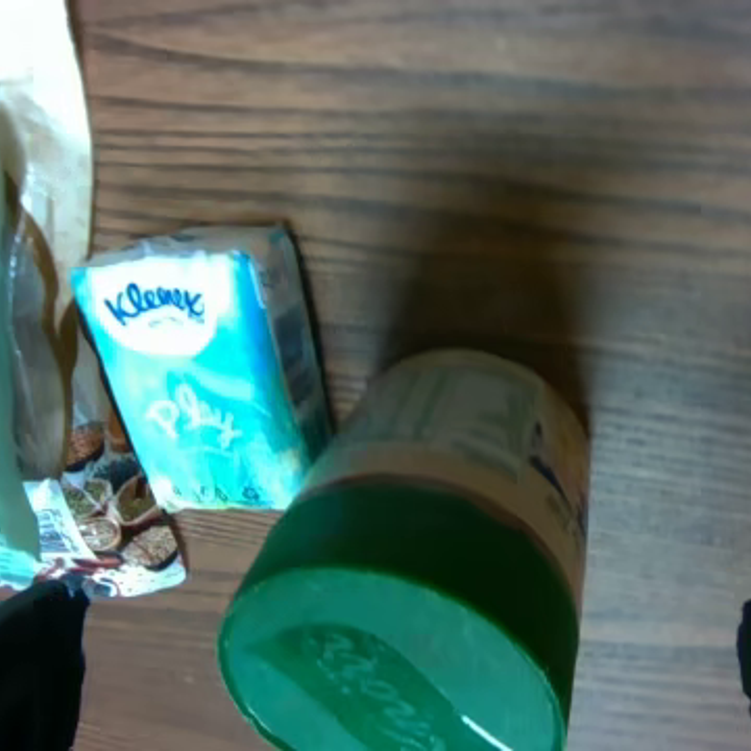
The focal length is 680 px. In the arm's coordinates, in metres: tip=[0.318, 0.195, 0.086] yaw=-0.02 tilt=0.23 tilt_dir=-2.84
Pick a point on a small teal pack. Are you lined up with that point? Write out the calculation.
Small teal pack: at (190, 301)
Going straight down, the gripper lands at: (457, 513)
Offset right in the image ≈ -0.073 m
Offset up in the image ≈ 0.014 m
Image right, in the arm's axes = (cos(yaw), sin(yaw)) = (cos(-0.02), sin(-0.02)) = (1.000, -0.020)
Image up, in the arm's axes = (-sin(yaw), cos(yaw)) = (0.020, 1.000)
Move = offset right · image right + offset up · image up = -0.073 · (1.000, -0.020) + 0.014 · (0.020, 1.000) = (-0.073, 0.015) m
Goal = tip + move = (0.318, 0.195) + (-0.073, 0.015) = (0.245, 0.210) m
Length of the move = √((-0.073)² + 0.015²) = 0.075 m
Lined up (within 0.02 m)? 0.075 ≥ 0.02, so no
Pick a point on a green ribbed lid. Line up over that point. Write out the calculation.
Green ribbed lid: at (399, 633)
Going straight down, the gripper lands at: (457, 513)
Offset right in the image ≈ -0.007 m
Offset up in the image ≈ -0.015 m
Image right, in the arm's axes = (cos(yaw), sin(yaw)) = (cos(-0.02), sin(-0.02)) = (1.000, -0.020)
Image up, in the arm's axes = (-sin(yaw), cos(yaw)) = (0.020, 1.000)
Move = offset right · image right + offset up · image up = -0.007 · (1.000, -0.020) + (-0.015) · (0.020, 1.000) = (-0.007, -0.015) m
Goal = tip + move = (0.318, 0.195) + (-0.007, -0.015) = (0.311, 0.180) m
Length of the move = √((-0.007)² + (-0.015)²) = 0.017 m
Lined up already (within 0.02 m)? 0.017 < 0.02, so yes
